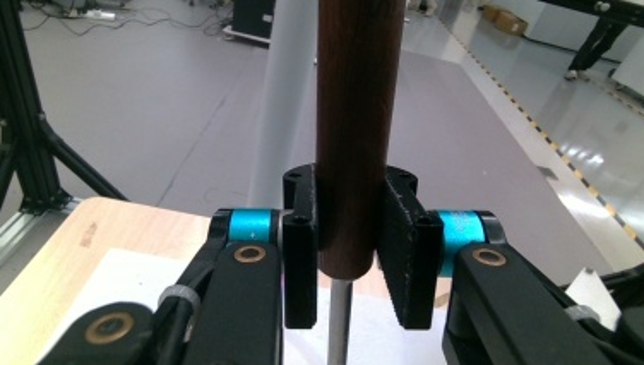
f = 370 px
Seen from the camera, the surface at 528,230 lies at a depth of 1.8 meters.
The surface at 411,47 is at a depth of 3.8 meters.
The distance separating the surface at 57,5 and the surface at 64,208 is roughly 2.1 meters.
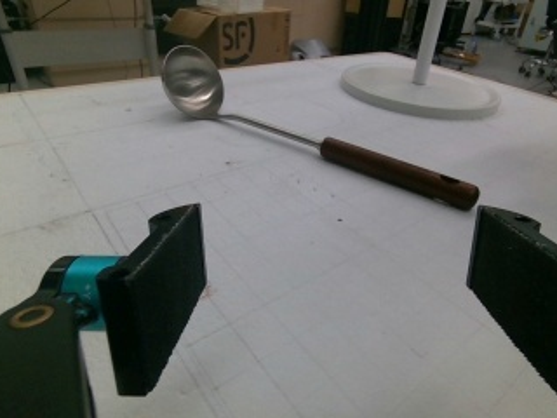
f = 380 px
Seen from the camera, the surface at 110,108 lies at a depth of 0.4 meters.
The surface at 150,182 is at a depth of 0.3 meters.
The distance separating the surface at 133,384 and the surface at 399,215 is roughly 0.2 meters.
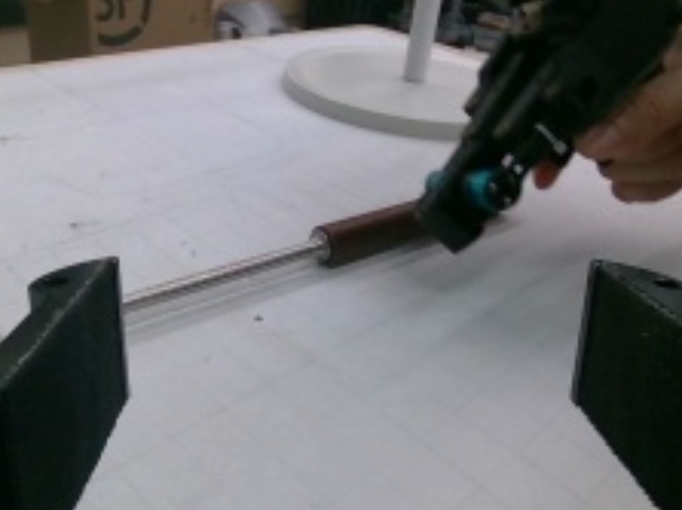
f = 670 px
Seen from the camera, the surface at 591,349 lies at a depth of 0.1 meters.
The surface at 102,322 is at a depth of 0.1 meters.
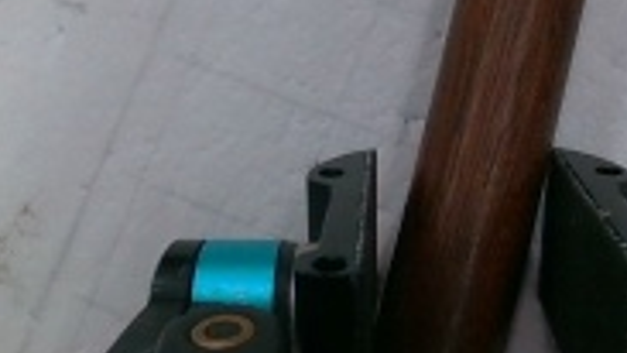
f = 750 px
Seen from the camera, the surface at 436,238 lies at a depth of 0.1 meters.
